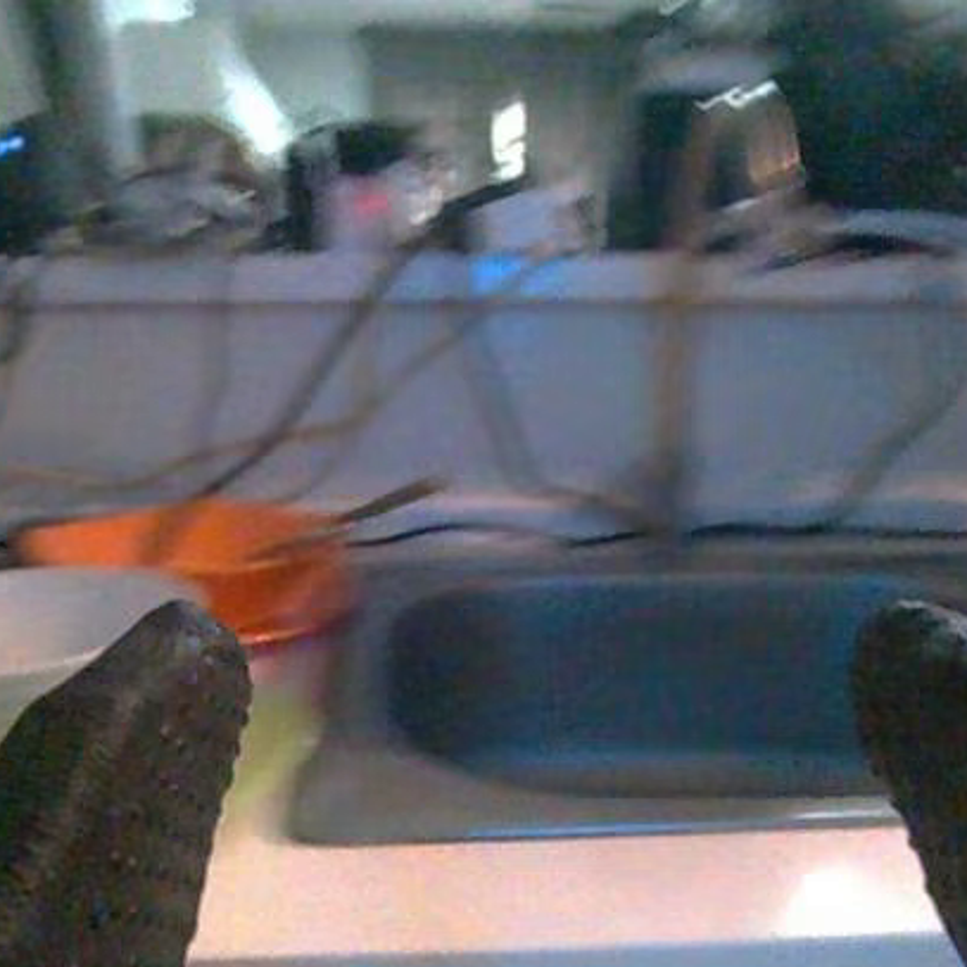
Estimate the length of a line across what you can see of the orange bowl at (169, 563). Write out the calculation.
True size ≈ 20.8 cm
Edges: (16, 546), (347, 583)
Apparent size = √((347 - 16)² + (583 - 546)²) = 333 px
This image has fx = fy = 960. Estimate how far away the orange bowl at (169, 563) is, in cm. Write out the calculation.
Distance from the camera = focal length · true size / apparent size = 960 · 20.8 / 333 = 60.0 cm
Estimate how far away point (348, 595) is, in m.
0.658
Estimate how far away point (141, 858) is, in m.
0.075
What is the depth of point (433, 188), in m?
0.755
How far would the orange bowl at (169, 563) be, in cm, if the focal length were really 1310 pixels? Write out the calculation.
Distance from the camera = focal length · true size / apparent size = 1310 · 20.8 / 333 = 81.8 cm
